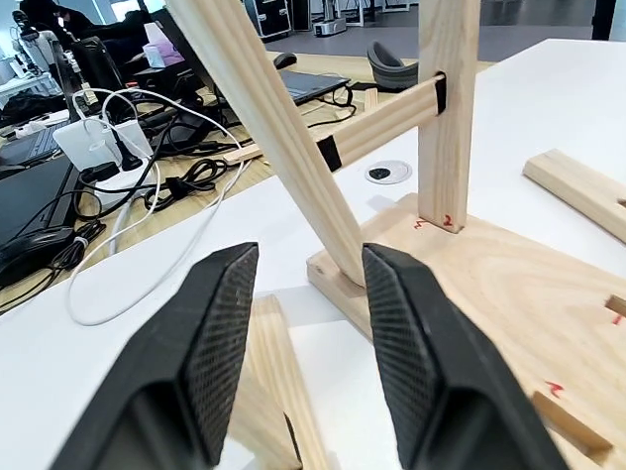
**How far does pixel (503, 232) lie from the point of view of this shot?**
Around 25.2 cm.

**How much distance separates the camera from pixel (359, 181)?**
Looks like 40.7 cm.

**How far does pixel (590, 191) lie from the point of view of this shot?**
I'd say 27.7 cm.

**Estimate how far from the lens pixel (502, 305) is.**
The depth is 20.1 cm.

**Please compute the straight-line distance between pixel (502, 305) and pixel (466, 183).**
About 9.5 cm, straight-line.

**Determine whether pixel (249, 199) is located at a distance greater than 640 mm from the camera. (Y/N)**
N

